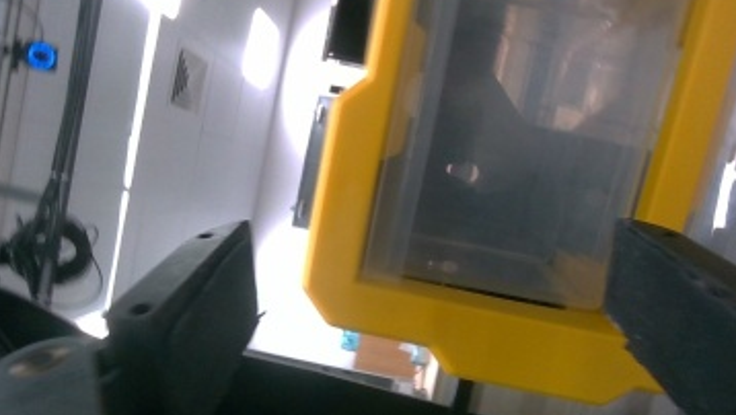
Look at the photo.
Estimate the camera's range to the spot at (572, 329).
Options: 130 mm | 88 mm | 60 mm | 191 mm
130 mm
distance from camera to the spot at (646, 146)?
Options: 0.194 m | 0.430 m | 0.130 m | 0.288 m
0.130 m
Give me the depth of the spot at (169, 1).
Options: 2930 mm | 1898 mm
2930 mm
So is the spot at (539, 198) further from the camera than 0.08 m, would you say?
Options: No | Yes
Yes
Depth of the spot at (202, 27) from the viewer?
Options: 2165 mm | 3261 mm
3261 mm
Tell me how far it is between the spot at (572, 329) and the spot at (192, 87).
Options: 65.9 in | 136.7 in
136.7 in
